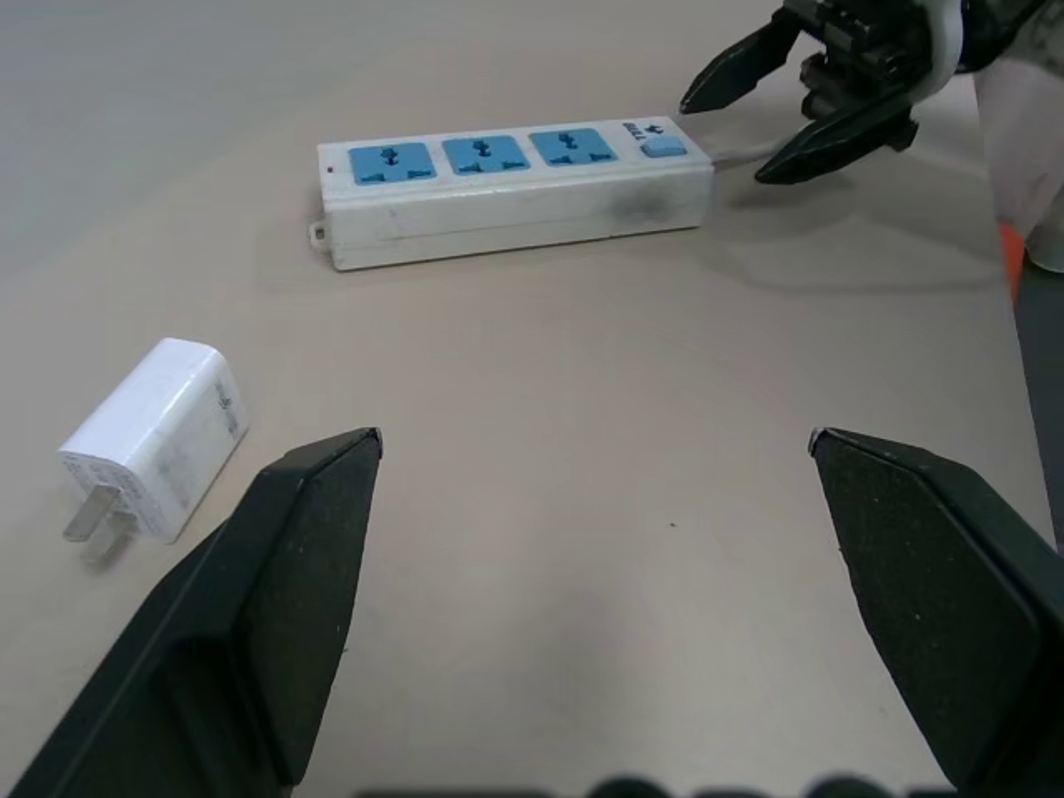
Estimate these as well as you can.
> The power strip or the white charger, which is larger in reality?
The power strip
> To get to the power strip, which way along the depth axis does the white charger move, closer to the camera or farther from it?
Farther
> Relative to the white charger, which way is the power strip in the photo: right or left?
Right
> Given the white charger, is the power strip down or up from it in the picture?
Up
